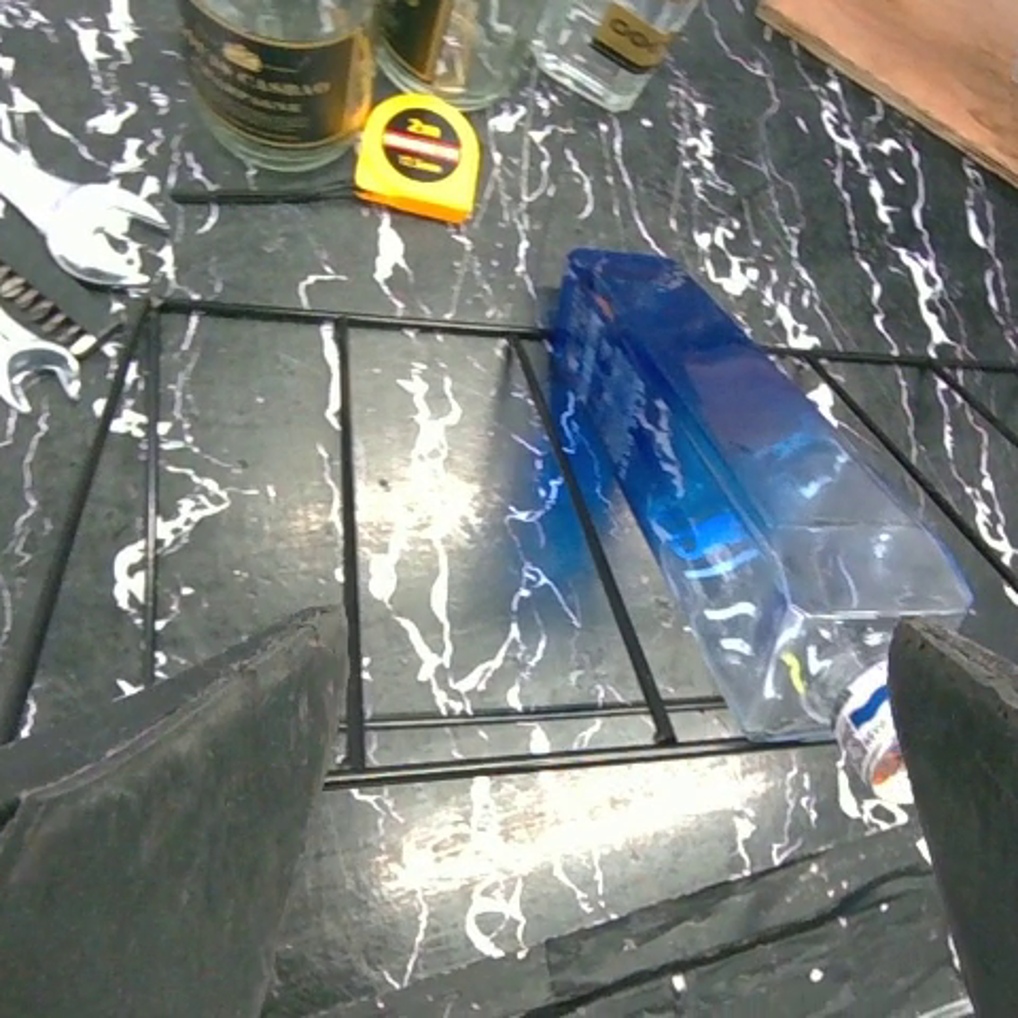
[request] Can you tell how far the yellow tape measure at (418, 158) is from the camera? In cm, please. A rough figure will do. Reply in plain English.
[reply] The camera is separated from the yellow tape measure at (418, 158) by 45cm.
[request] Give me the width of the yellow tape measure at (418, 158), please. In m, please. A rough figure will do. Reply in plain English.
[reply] The yellow tape measure at (418, 158) is approximately 0.06m in width.
